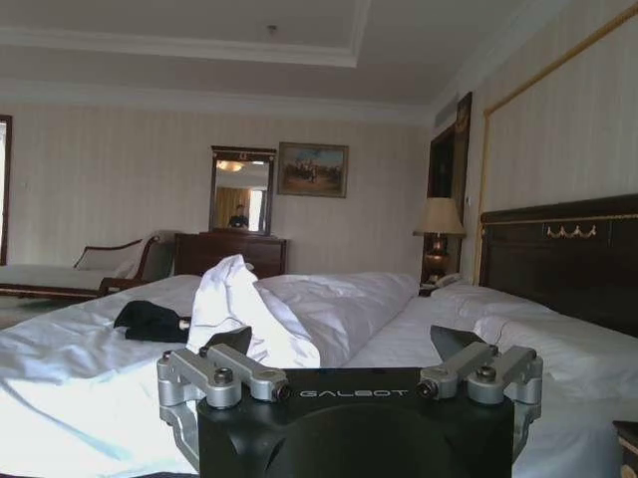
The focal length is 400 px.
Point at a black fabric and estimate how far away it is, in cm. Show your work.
Pixel: (152, 323)
Edge pixels: (116, 318), (179, 324)
Apparent size = √((179 − 116)² + (324 − 318)²) = 63 px
Real size ≈ 19.4 cm
Distance from the camera = focal length × real size / apparent size = 400 × 19.4 / 63 = 123.2 cm
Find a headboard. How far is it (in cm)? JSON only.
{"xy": [565, 256], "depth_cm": 186.2}
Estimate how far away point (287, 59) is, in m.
3.470
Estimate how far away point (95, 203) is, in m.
4.443
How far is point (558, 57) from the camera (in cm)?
207.2
